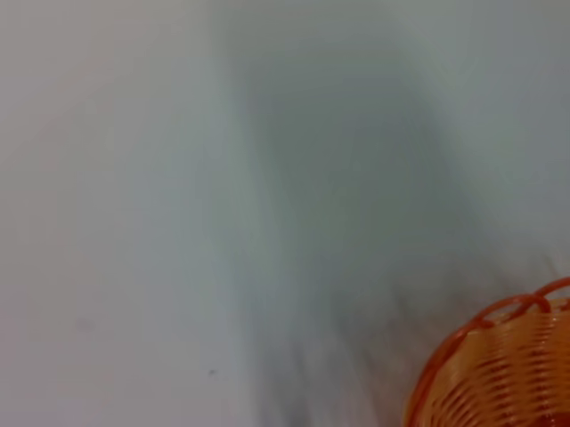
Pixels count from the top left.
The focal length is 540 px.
Input: How far away does the point at (274,206) sit from the point where this was shot? Measure in inches. Digits only.
Output: 9.3
Input: How much distance separates the camera from the point at (183,394)? Measure in inches. Digits only.
Output: 7.8
Input: the depth at the point at (266,128)? Measure in inches. Digits only.
Output: 9.8
Input: Distance, the point at (388,242) to the point at (183,394)? Measure in inches. Digits only.
Output: 4.4
Input: distance camera the point at (475,379)
Measure in inches. Digits only.
Output: 8.8
Input: how far the point at (266,128) from the point at (106,63)
Measure in inches. Digits only.
Output: 2.9
